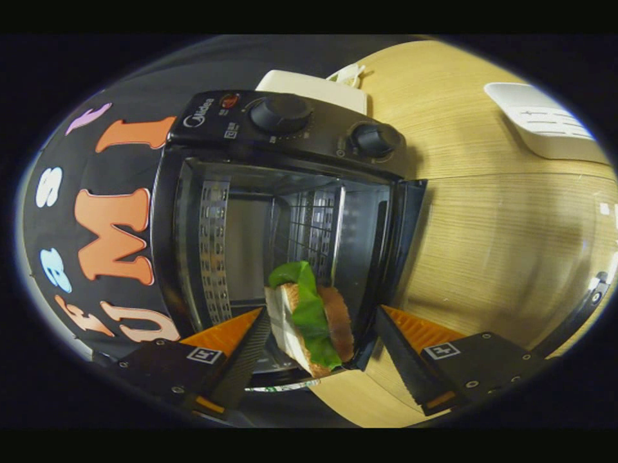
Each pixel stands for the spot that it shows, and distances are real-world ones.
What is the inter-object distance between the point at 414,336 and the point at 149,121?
594mm

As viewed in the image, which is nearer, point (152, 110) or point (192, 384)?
point (192, 384)

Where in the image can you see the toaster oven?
(283, 212)

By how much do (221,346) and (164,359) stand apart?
3.6 cm

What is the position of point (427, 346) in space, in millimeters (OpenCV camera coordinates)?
(61, 57, 77)

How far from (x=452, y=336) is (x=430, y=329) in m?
0.02

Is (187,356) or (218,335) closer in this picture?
(187,356)

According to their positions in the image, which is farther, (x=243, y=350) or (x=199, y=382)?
(x=243, y=350)

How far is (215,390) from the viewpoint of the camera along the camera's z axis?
5.7 centimetres

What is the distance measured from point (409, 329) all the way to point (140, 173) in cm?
56.0

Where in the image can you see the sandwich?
[310, 321]

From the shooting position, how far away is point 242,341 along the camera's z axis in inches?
3.99

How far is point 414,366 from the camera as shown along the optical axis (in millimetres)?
72

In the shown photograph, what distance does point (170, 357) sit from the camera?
64 millimetres

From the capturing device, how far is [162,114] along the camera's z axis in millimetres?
332

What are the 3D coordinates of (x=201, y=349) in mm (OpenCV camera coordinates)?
(-52, 58, 79)

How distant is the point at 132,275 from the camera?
0.39 meters

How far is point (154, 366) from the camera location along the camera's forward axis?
0.05 meters

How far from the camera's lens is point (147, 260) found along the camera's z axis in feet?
1.35
